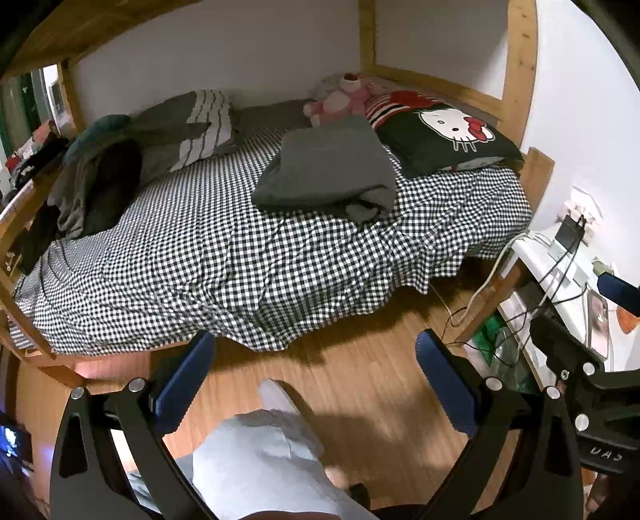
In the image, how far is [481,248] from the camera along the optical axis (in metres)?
0.601

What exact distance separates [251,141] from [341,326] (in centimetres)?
82.0

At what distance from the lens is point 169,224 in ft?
1.743

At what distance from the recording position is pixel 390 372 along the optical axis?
792mm

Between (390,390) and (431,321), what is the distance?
349 mm

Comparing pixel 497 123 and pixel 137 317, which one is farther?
pixel 497 123

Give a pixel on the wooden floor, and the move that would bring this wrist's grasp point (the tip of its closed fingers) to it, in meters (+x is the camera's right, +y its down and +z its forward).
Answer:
(352,380), offset (0.129, 0.377, 0.653)

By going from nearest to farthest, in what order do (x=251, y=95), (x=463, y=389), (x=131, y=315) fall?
(x=463, y=389), (x=131, y=315), (x=251, y=95)

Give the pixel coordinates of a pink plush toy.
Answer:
(340, 98)

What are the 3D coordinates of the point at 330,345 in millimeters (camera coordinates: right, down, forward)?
(54, 307, 881)

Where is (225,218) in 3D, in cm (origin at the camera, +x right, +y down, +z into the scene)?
(-20.7, -10.3, 52.4)

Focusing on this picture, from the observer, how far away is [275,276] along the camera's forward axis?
19.15 inches

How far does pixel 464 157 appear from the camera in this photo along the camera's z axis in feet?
1.857

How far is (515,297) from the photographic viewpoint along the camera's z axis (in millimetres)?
541

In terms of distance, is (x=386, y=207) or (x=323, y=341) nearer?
(x=386, y=207)

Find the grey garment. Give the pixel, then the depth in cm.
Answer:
(326, 172), 50.5 cm

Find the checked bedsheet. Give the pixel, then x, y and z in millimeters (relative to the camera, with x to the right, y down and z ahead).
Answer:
[192, 256], at (-265, -16, 477)

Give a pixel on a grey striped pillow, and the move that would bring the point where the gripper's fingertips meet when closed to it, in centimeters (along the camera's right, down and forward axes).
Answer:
(213, 136), offset (-41.1, -54.4, 68.4)

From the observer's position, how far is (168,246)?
0.485 metres

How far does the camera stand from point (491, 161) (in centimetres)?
58.6

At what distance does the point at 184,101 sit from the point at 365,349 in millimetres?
1573

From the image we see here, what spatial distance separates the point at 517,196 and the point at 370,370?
81.0cm

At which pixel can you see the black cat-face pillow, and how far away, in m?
[444,136], 0.596 m
